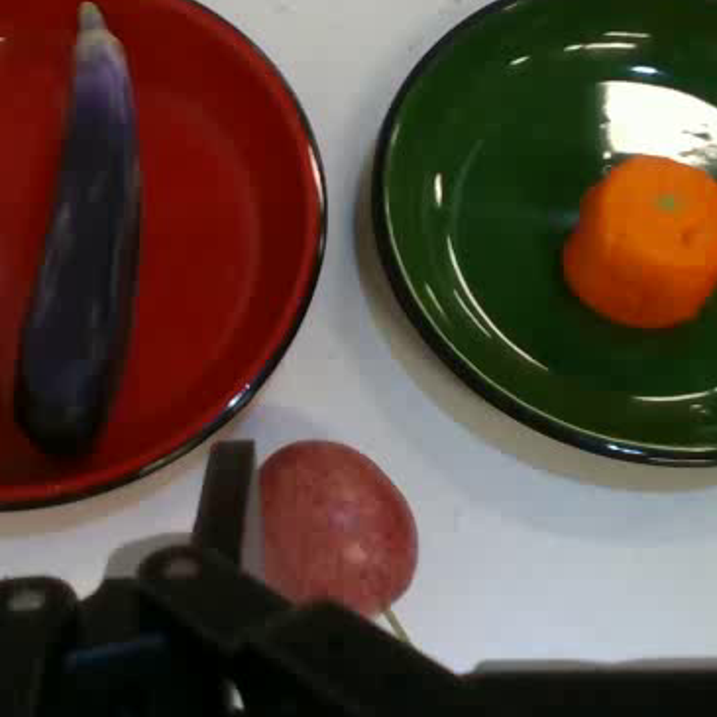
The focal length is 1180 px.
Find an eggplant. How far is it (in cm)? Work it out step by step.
Pixel: (75, 332)
Edges: (49, 224), (138, 240)
Size in the image = √((138 − 49)² + (240 − 224)²) = 90 px
Physical size ≈ 3.5 cm
Depth = focal length × physical size ÷ size in the image = 1180 × 3.5 ÷ 90 = 45.9 cm
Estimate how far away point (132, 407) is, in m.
0.47
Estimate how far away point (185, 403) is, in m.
0.46
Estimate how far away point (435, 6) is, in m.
0.56
